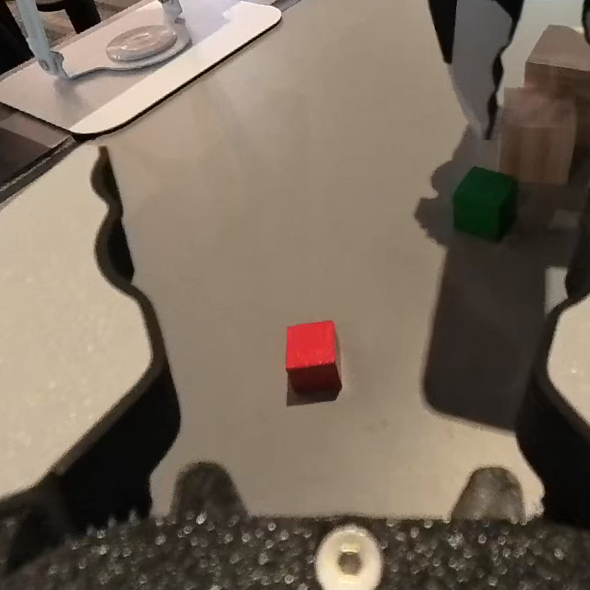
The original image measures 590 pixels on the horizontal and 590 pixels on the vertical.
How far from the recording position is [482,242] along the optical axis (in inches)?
10.85

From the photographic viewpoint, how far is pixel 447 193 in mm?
303

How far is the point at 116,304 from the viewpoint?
0.084m

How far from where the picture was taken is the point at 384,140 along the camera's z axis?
34.2cm

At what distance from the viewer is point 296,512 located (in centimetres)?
22.0
